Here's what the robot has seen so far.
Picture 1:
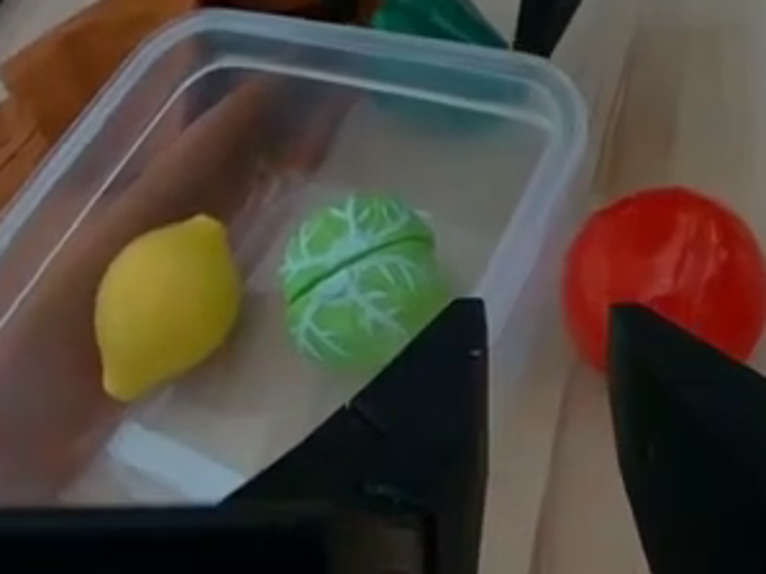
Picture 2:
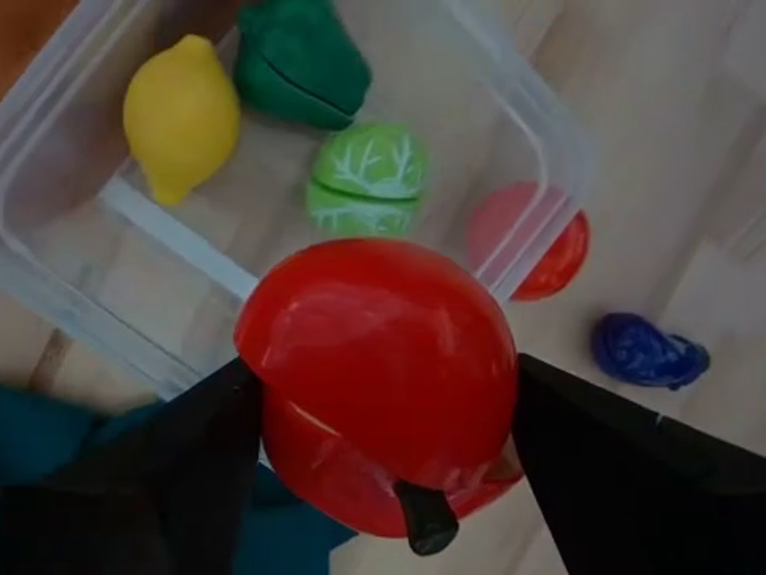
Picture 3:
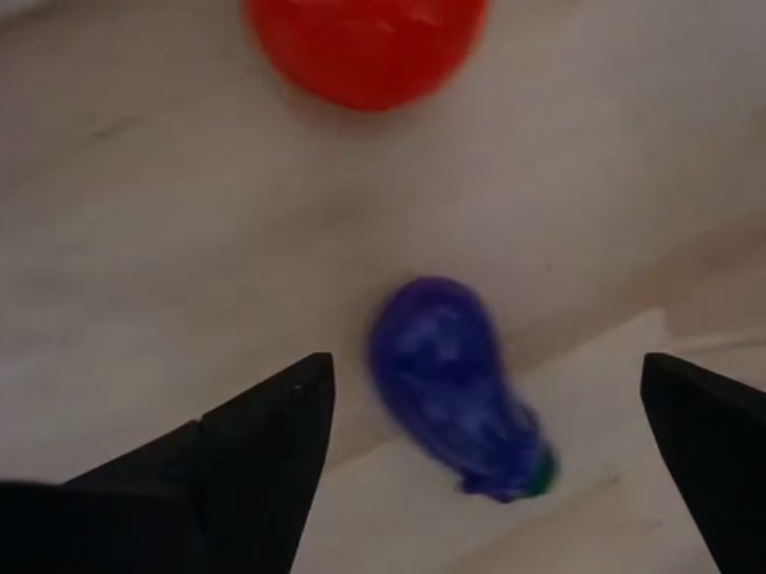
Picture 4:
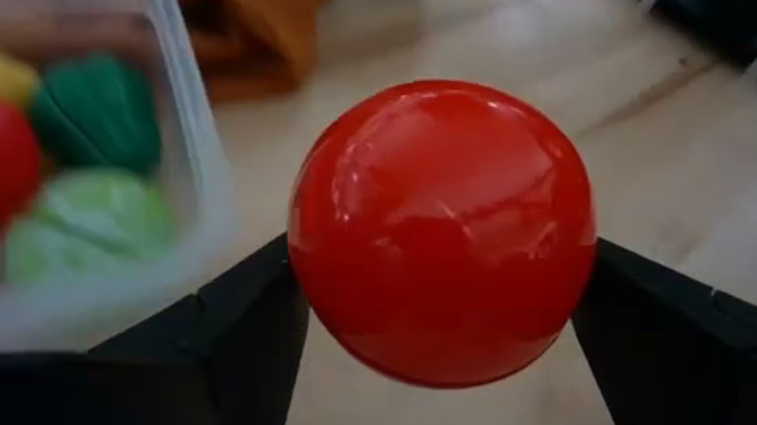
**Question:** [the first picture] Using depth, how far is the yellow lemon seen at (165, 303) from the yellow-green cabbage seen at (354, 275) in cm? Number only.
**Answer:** 6.9

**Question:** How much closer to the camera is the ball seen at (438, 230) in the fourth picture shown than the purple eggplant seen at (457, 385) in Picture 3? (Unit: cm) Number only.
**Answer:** 5.8

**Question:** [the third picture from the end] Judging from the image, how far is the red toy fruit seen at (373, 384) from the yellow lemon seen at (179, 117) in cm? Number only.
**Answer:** 14.3

